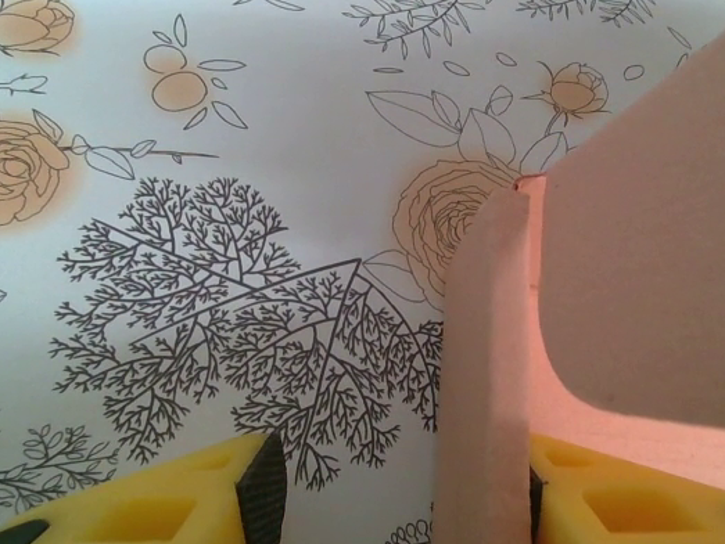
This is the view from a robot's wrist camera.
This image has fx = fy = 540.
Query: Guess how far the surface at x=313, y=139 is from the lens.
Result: I'd estimate 13.0 cm.
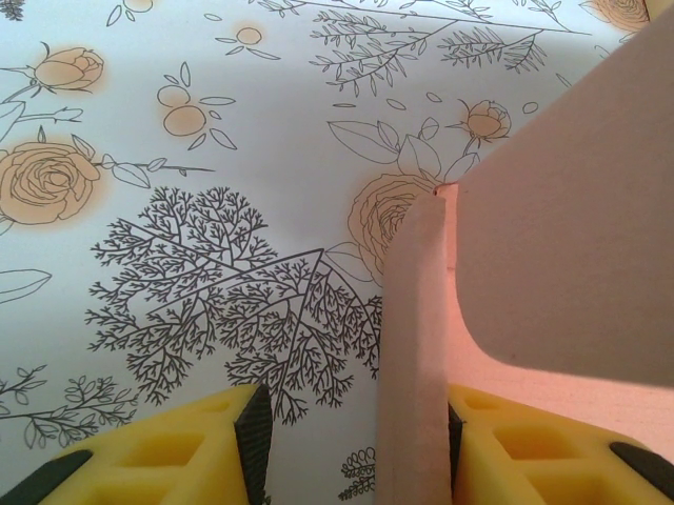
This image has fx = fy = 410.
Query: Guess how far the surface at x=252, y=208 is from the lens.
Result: I'd estimate 12.1 cm.
